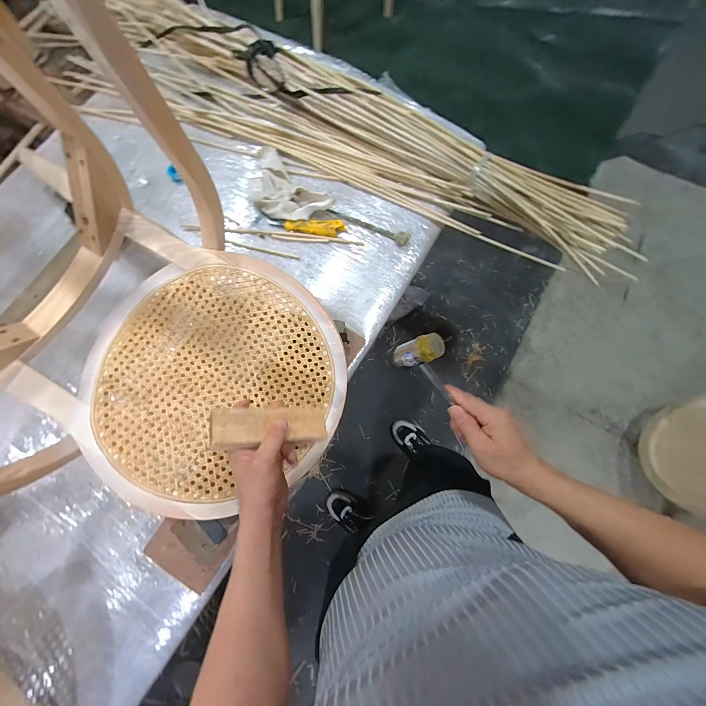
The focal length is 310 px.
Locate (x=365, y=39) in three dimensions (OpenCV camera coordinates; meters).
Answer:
(0.067, -1.751, 1.708)

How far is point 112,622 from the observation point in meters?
0.548

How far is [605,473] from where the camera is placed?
1238mm

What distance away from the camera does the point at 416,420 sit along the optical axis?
4.472 ft

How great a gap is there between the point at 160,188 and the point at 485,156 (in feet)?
2.527

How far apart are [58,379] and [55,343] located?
0.080 meters

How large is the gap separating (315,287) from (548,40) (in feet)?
7.088

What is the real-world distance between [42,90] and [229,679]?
0.724 meters

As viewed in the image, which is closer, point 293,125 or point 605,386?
point 293,125

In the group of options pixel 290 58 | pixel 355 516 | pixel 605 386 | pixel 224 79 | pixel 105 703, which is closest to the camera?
pixel 105 703

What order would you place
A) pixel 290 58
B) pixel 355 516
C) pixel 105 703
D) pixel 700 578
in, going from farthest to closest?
pixel 355 516
pixel 290 58
pixel 105 703
pixel 700 578

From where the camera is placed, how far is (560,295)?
4.712 feet

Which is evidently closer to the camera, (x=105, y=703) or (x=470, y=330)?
(x=105, y=703)

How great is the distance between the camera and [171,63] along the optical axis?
2.627 ft

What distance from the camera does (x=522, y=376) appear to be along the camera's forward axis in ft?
4.527

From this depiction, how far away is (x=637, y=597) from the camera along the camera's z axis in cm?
20.6

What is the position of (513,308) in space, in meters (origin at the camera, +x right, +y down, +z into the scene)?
(0.768, -0.214, 1.466)

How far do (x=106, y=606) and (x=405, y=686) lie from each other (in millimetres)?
615

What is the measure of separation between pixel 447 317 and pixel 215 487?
126.7cm

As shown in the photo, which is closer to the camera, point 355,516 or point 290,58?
point 290,58

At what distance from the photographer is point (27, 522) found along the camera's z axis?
23.01 inches

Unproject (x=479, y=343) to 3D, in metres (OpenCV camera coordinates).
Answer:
(0.588, -0.042, 1.418)

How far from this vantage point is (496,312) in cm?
153.7
